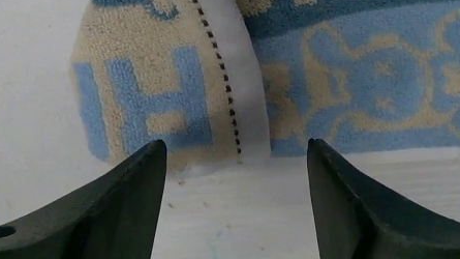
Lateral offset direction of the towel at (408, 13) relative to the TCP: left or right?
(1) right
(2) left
(1)

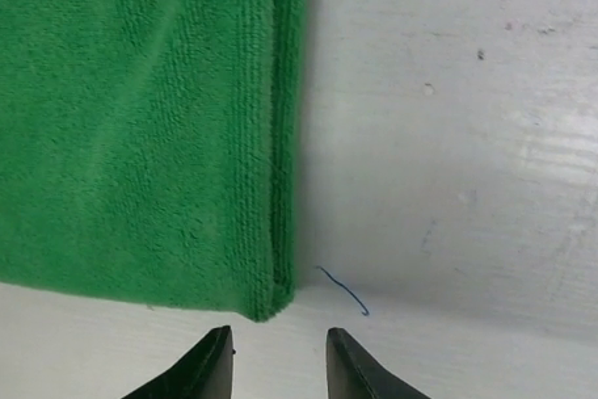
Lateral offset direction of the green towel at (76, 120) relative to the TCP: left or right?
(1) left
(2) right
(1)

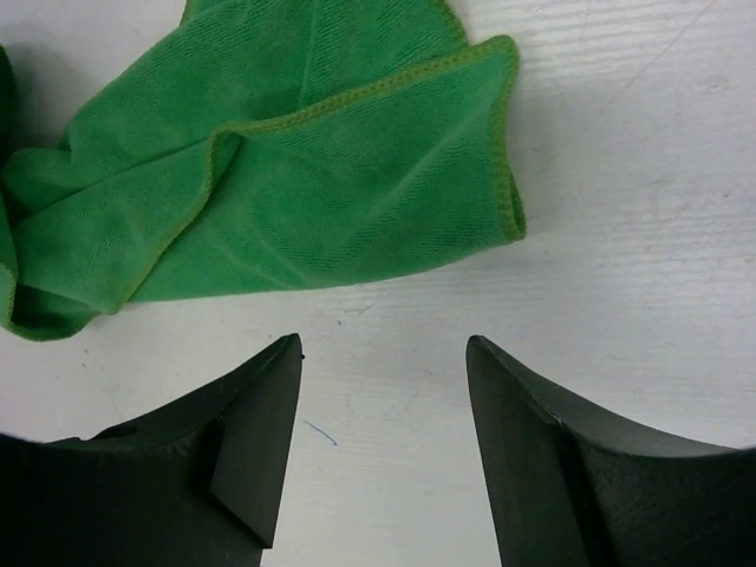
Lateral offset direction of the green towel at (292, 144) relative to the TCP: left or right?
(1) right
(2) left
(2)

